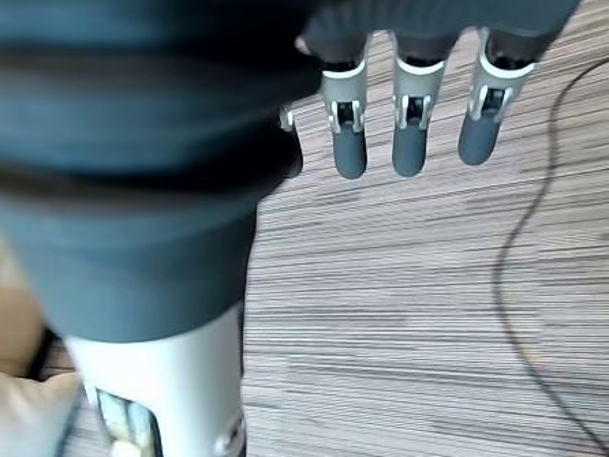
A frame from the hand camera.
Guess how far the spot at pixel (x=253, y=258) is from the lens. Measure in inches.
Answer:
About 36.9 in.
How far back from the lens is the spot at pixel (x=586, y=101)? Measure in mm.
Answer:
About 674 mm.
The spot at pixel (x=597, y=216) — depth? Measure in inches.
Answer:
About 23.5 in.
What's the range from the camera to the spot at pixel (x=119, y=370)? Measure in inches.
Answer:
About 2.5 in.
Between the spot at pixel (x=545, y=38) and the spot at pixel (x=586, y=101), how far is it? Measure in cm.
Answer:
About 70.6 cm.
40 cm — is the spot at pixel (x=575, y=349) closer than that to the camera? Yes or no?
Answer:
No.
